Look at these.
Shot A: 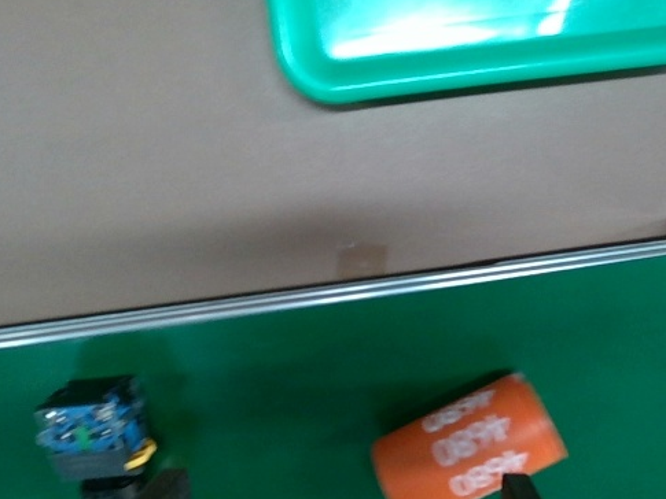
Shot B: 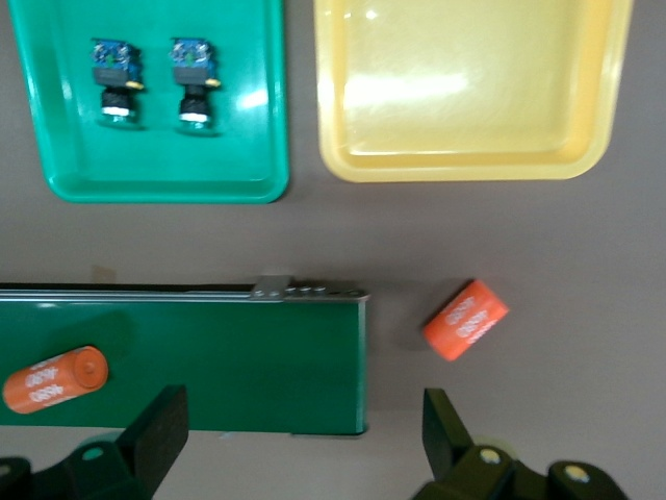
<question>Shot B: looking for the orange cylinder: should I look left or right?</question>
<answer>left</answer>
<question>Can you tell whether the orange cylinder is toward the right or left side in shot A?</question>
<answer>right</answer>
